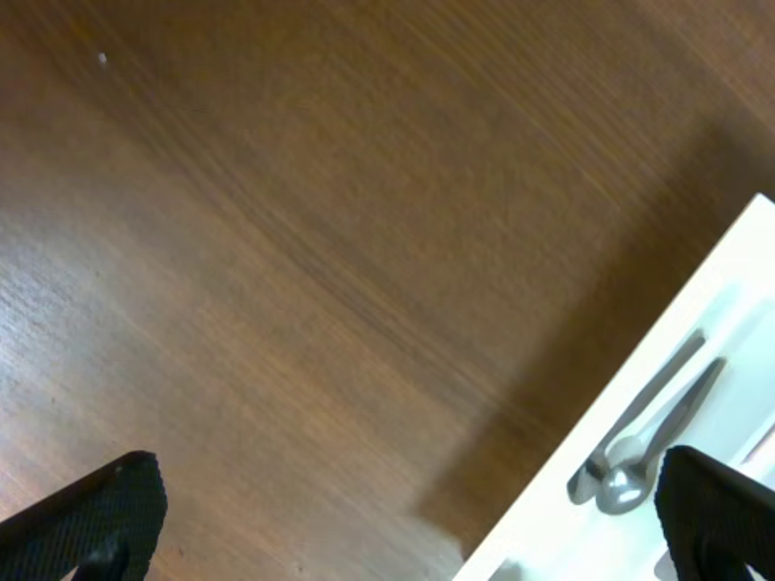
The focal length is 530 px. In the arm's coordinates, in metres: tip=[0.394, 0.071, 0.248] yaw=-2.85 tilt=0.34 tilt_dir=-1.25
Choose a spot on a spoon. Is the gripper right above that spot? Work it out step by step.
Spoon: at (627, 486)
Going straight down, the gripper lands at: (416, 298)
Error right in the image ≈ 0.146 m
Error up in the image ≈ -0.127 m
Image right, in the arm's axes = (cos(yaw), sin(yaw)) = (cos(-2.85), sin(-2.85)) = (-0.958, -0.287)
Image up, in the arm's axes = (-sin(yaw), cos(yaw)) = (0.287, -0.958)
Move = error right · image right + error up · image up = 0.146 · (-0.958, -0.287) + (-0.127) · (0.287, -0.958) = (-0.176, 0.080) m
Goal = tip + move = (0.394, 0.071) + (-0.176, 0.080) = (0.218, 0.151) m
Length of the move = √((-0.176)² + 0.080²) = 0.193 m
Lined up (within 0.02 m)? 0.193 ≥ 0.02, so no
